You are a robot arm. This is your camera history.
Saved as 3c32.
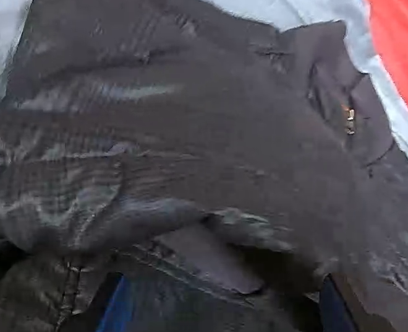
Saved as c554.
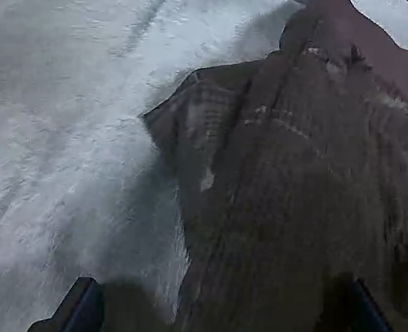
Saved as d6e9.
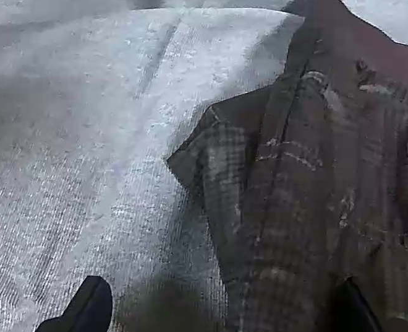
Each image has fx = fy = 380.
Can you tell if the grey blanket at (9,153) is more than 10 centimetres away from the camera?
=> yes
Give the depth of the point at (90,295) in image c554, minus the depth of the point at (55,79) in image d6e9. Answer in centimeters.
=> -10.0
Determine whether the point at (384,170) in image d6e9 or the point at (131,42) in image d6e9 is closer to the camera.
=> point at (384,170) in image d6e9
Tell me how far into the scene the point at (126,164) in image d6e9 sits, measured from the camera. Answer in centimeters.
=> 18.0
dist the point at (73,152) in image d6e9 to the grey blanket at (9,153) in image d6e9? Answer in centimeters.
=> 3.4
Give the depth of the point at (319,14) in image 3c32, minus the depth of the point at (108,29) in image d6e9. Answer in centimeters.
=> 13.6
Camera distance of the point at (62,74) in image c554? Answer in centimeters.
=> 17.1
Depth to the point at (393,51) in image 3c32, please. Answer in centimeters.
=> 54.6
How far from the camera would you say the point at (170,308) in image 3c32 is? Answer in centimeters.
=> 15.7
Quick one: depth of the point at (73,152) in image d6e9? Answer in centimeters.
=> 18.0
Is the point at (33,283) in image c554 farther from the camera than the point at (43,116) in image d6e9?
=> no
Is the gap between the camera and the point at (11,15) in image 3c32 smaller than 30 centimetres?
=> yes
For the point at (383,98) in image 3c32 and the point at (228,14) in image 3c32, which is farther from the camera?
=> point at (383,98) in image 3c32
